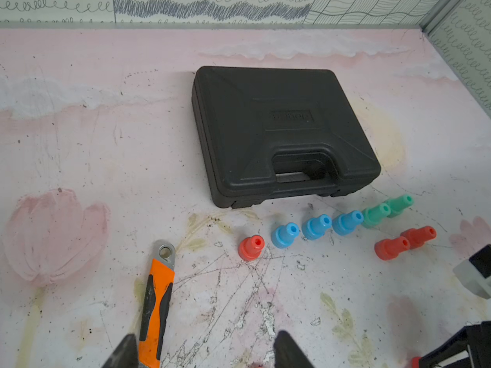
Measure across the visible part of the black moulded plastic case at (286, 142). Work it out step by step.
Physical span ≈ 18.5 cm
Endpoints: (278, 68), (293, 196)
Span in pixels = sqrt((293 - 278)^2 + (196 - 68)^2) = 129 px
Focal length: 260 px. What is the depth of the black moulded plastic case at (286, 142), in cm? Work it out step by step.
Distance from the camera = focal length * physical span / span in pixels = 260 * 18.5 / 129 = 37.3 cm
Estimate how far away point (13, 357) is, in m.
0.25
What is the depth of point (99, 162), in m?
0.35
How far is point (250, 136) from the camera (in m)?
0.33
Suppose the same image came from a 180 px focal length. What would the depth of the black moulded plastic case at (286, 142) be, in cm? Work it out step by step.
Distance from the camera = focal length * physical span / span in pixels = 180 * 18.5 / 129 = 25.8 cm
